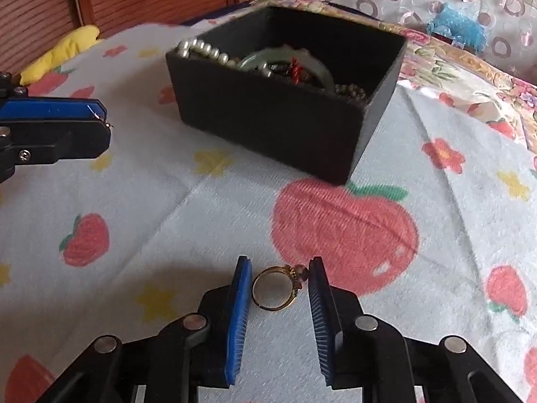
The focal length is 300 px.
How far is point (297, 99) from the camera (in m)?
0.137
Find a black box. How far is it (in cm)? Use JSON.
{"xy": [317, 131], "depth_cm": 14.5}
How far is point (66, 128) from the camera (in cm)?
9.3
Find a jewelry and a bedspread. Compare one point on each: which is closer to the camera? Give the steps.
Jewelry: pixel (296, 274), depth ≈ 12.7 cm
Bedspread: pixel (450, 230), depth ≈ 14.9 cm
Compare the depths: 12.7 < 14.9
Answer: jewelry
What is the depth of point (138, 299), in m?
0.121
